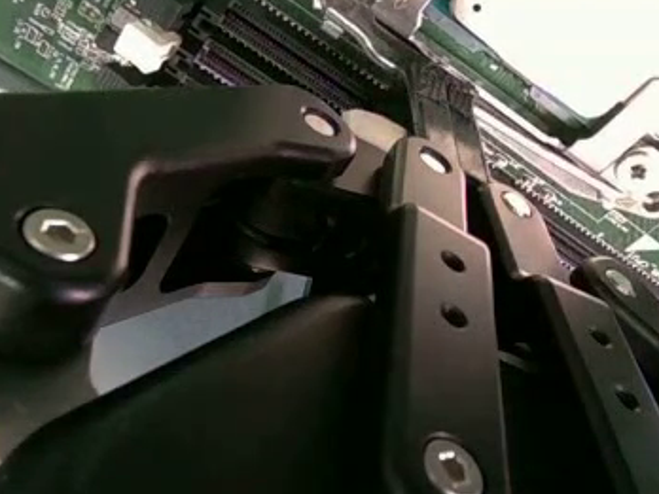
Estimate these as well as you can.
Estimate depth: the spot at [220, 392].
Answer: 7.3 cm from the camera.
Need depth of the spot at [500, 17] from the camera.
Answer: Looks like 13.5 cm.
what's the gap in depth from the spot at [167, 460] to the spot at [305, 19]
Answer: The spot at [305, 19] is 8.6 cm farther back.
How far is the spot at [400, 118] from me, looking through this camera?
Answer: Somewhere near 14.6 cm.
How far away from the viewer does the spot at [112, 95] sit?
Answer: The camera is 9.8 cm from the spot at [112, 95].
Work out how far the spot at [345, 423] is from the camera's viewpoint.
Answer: 7.7 cm or so.
